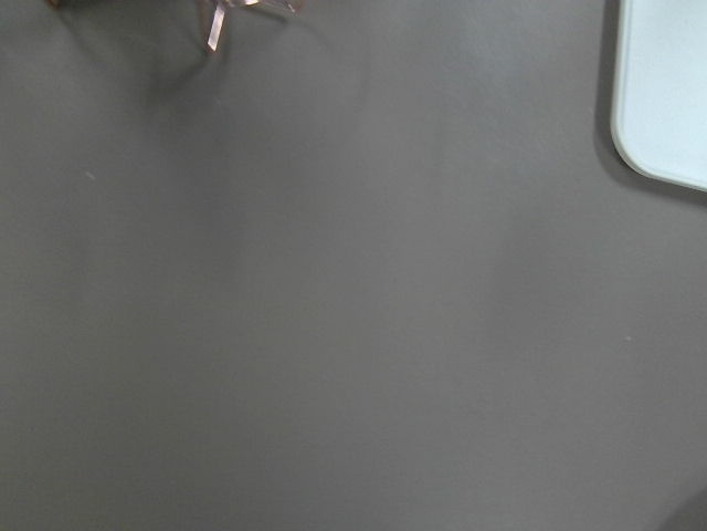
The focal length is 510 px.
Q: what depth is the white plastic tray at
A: 36.0 cm
